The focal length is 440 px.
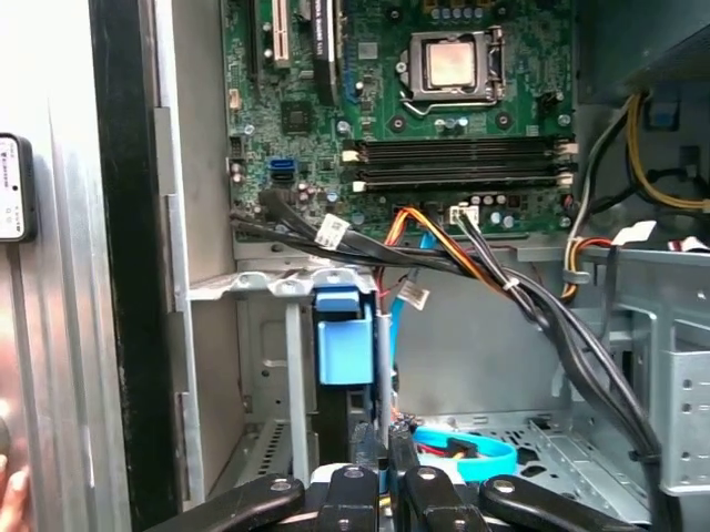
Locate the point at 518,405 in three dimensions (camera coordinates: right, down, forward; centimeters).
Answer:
(12.9, 10.6, 34.6)

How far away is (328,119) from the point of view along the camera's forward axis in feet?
1.010

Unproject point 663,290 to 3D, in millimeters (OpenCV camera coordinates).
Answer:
(160, 10, 225)

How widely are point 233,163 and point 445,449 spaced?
225 mm

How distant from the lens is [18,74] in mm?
320

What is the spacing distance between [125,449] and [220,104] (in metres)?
0.226

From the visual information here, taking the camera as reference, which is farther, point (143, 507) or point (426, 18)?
point (426, 18)

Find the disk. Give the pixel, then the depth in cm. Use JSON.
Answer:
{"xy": [342, 333], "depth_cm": 17.8}

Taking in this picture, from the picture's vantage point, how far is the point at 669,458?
17.9cm

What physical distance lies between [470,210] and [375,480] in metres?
0.215

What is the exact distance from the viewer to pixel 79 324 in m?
0.335

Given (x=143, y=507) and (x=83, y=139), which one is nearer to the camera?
(x=143, y=507)

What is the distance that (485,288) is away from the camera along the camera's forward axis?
0.337m

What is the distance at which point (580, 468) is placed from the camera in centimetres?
27.8

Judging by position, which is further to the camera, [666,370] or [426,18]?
[426,18]

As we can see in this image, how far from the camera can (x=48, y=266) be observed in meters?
0.331

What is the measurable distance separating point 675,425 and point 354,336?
0.136m

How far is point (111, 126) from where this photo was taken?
155mm
